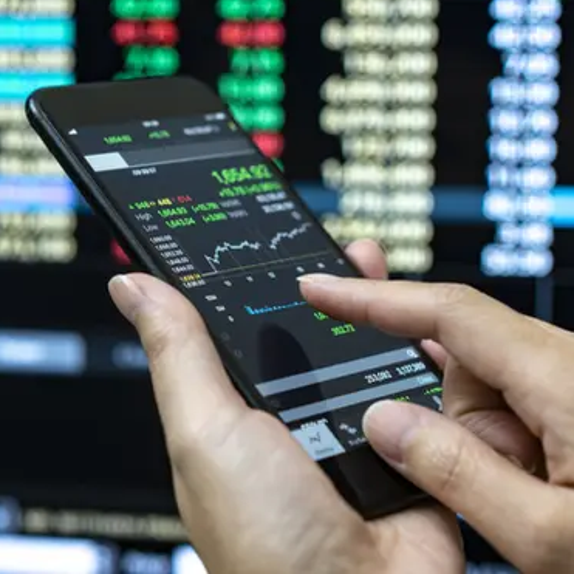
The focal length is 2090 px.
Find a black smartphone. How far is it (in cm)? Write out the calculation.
Location: (237, 263)
Opposite edges: (92, 84), (423, 498)
Size in pixels = sqrt((423 - 92)^2 + (498 - 84)^2) = 530 px
True size: about 13.0 cm
Depth = focal length * true size / size in pixels = 2090 * 13.0 / 530 = 51.3 cm
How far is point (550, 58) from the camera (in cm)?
64.9
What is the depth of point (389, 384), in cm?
50.5
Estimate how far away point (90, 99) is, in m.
0.537
